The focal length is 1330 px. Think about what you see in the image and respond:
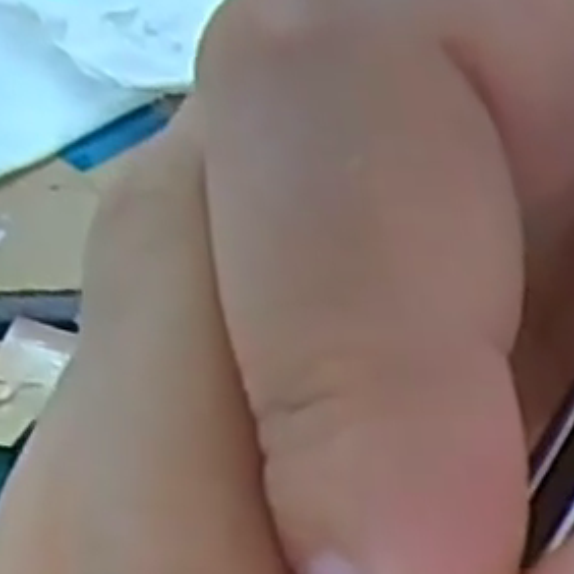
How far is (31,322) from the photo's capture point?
0.236 meters

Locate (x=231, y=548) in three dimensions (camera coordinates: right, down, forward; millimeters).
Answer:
(-3, 15, 78)

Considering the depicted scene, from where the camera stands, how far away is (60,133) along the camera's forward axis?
0.880 ft

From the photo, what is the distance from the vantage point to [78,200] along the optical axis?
25.3 centimetres

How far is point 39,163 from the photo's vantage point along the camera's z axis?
261 mm

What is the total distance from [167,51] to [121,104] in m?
0.021

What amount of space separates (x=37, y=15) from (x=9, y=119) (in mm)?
28

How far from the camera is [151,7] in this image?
29.5 centimetres

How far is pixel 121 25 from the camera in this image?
29.1 centimetres

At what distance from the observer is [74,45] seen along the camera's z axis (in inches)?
10.92

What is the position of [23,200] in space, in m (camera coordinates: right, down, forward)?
(-0.050, -0.016, 0.253)

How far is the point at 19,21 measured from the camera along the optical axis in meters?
0.284

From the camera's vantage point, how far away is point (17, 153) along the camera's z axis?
26.2cm

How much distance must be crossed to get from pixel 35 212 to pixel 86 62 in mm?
42

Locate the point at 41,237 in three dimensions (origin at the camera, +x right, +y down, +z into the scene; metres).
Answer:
(-0.045, -0.009, 0.245)
